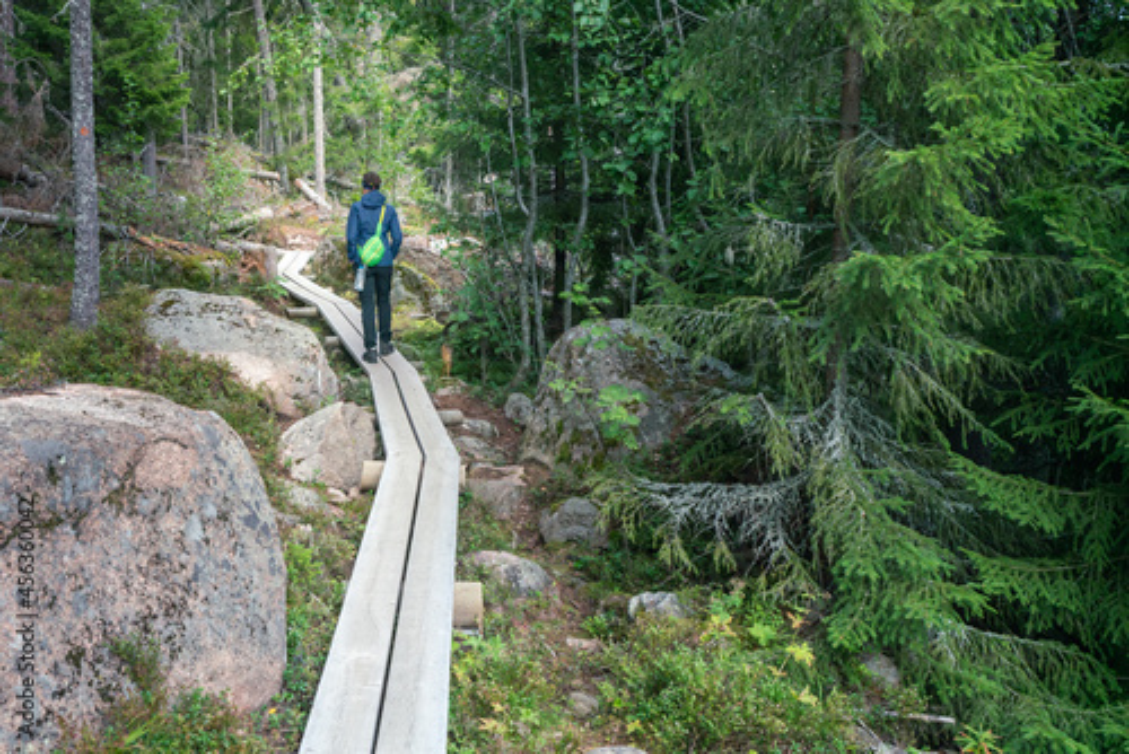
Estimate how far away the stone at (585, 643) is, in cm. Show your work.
Edge pixels: (564, 642), (600, 646)
Real size ≈ 33.7 cm
Apparent size = √((600 − 564)² + (646 − 642)²) = 36 px
Focal length ≈ 670 px
Depth = focal length × real size / apparent size = 670 × 33.7 / 36 = 627.2 cm
